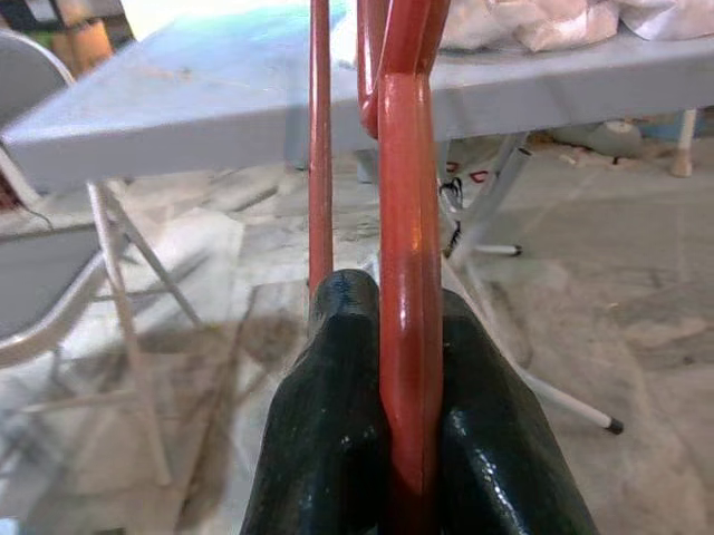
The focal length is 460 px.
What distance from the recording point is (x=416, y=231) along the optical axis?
0.205ft

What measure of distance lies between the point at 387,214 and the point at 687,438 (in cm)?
104.1

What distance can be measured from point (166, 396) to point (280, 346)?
11.12 inches

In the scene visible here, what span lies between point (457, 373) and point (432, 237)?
19 millimetres

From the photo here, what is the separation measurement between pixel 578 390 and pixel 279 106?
0.885m

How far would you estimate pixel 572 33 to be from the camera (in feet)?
1.064

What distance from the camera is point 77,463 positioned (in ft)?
3.070

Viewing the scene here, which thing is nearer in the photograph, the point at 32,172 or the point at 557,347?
the point at 32,172

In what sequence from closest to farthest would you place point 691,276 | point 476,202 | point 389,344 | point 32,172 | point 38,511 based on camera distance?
point 389,344 → point 32,172 → point 476,202 → point 38,511 → point 691,276

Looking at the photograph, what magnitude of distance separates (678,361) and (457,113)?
934 millimetres

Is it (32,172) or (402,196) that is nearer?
(402,196)

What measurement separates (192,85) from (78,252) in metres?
0.611

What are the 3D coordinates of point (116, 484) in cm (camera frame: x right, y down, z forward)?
(-49.2, 43.2, 89.3)

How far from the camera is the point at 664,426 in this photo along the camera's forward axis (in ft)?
2.844

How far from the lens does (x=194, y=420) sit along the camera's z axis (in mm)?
982

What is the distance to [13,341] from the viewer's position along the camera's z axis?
63.6cm

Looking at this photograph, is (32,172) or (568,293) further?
(568,293)

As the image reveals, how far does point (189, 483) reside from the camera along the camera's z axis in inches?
34.60

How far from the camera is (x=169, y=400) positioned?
1.031m

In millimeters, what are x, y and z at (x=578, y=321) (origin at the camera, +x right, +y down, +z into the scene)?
(517, 129, 1083)

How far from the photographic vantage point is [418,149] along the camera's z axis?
0.066m

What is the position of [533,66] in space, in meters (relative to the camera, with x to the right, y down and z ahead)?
(0.118, -0.139, 0.310)

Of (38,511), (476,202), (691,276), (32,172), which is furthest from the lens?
(691,276)
